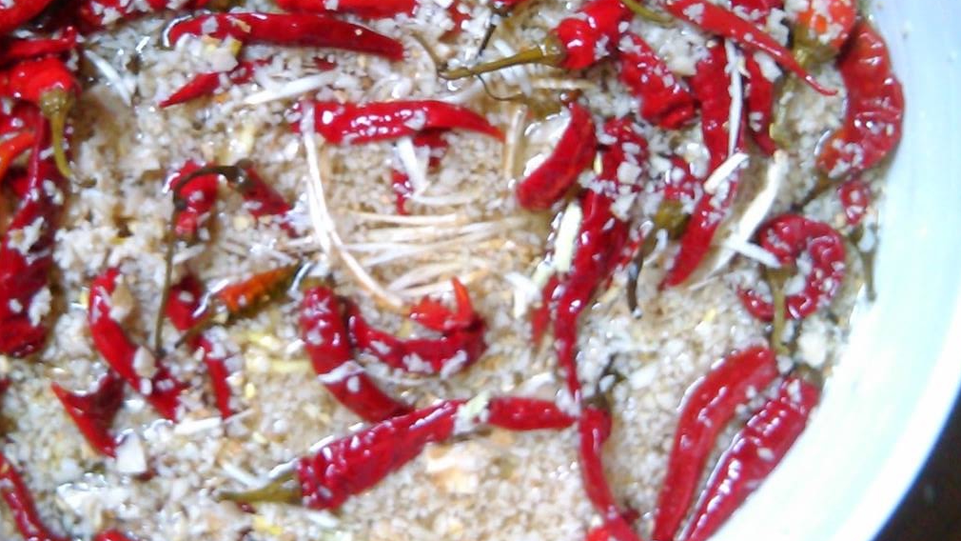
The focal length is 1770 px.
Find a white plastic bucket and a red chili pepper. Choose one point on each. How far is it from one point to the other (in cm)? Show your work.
White plastic bucket: pixel (915, 200), depth ≈ 43.4 cm
Red chili pepper: pixel (391, 451), depth ≈ 45.3 cm
Offset in the image plane ≈ 14.3 cm
Depth offset = 45.3 - 43.4 = 1.9 cm
Distance = √(offset in the image plane² + depth offset²) = √(14.3² + 1.9²) = 14.4 cm
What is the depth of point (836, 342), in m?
0.455
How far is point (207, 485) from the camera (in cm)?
45.7
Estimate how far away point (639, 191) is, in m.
0.450
